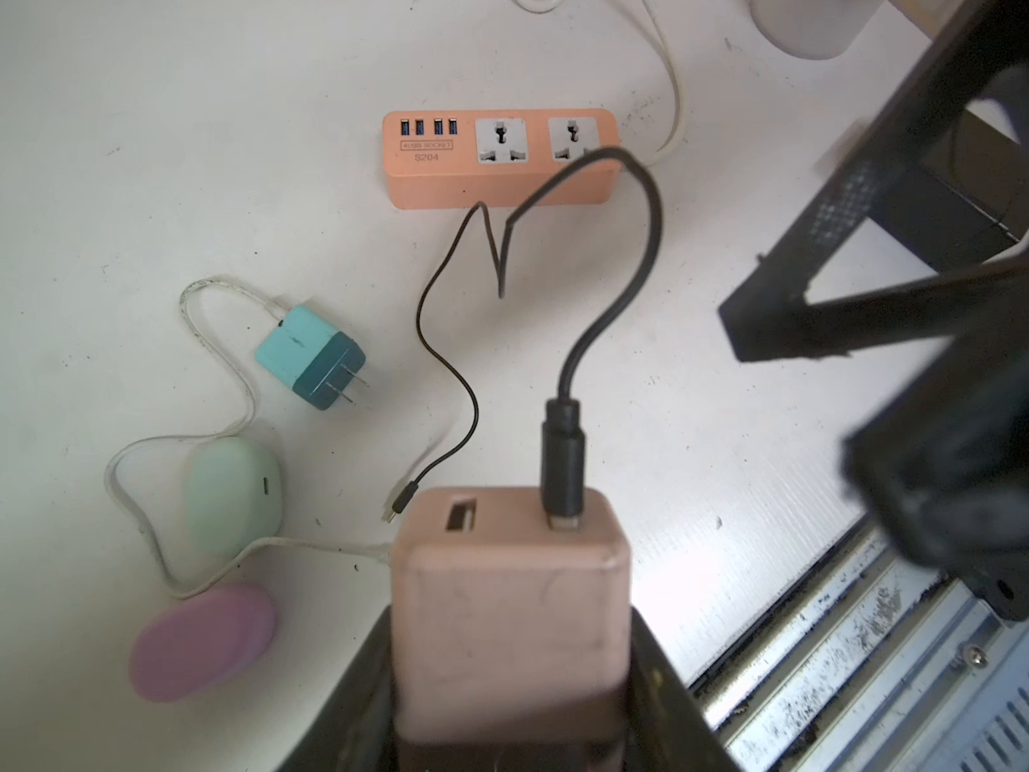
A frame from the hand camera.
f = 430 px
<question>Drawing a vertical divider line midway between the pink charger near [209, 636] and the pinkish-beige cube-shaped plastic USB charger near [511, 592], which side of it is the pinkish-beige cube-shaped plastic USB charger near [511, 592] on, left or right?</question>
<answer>right</answer>
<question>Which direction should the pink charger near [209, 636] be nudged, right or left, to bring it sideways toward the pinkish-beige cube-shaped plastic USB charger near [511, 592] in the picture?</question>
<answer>right</answer>
